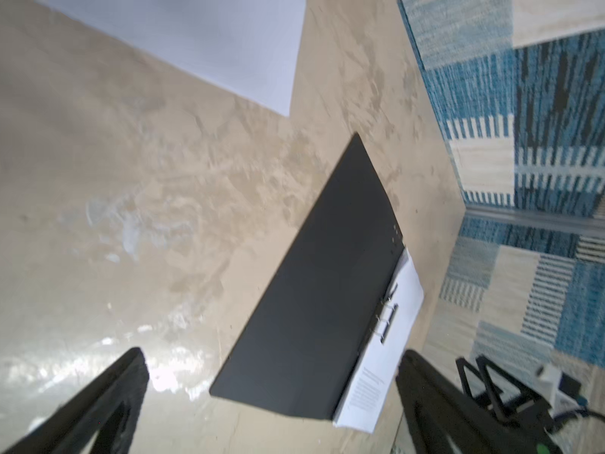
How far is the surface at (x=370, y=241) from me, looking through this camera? It's roughly 0.394 metres from the lens.
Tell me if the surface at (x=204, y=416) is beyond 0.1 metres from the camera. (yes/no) yes
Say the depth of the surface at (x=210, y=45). 0.167 metres or so.
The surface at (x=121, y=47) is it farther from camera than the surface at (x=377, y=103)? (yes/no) no
